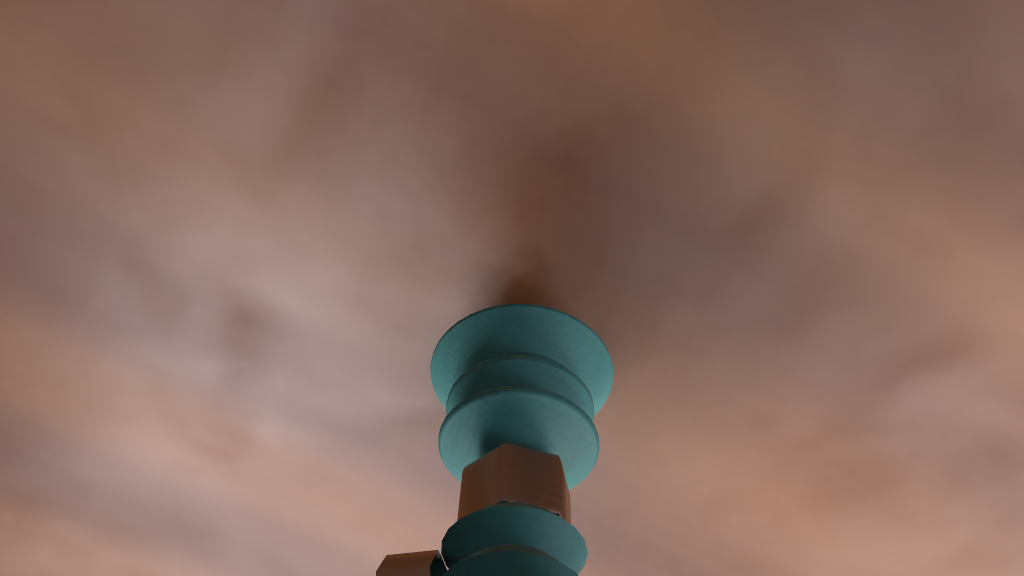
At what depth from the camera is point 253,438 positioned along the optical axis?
0.128 metres

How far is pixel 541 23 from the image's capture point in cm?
8.8

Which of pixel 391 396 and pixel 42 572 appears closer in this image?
pixel 391 396

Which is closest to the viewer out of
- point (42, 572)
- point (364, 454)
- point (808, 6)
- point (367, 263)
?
point (808, 6)

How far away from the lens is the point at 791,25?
0.286 feet

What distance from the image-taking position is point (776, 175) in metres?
0.098

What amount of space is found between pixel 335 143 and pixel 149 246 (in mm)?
29

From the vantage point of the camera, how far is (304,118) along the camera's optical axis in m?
0.096

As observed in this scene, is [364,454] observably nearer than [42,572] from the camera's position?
Yes

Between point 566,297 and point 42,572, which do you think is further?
point 42,572

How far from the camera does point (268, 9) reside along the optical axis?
0.088 metres

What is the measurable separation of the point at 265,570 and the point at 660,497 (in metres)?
0.069

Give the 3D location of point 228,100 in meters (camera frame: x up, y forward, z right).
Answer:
(0.021, 0.095, -0.031)

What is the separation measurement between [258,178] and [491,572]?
5.2 centimetres

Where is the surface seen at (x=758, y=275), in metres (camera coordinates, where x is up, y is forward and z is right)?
(0.002, 0.106, 0.030)

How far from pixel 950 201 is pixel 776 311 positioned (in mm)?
24

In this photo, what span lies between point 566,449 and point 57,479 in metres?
0.085

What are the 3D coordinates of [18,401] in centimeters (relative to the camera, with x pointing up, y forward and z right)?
(-1.6, 12.5, -7.2)

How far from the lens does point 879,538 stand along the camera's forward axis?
136 mm

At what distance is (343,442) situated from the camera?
0.418 ft

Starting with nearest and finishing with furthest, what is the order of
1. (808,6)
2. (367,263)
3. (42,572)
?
(808,6) < (367,263) < (42,572)

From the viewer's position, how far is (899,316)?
0.357ft

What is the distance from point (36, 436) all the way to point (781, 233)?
111mm
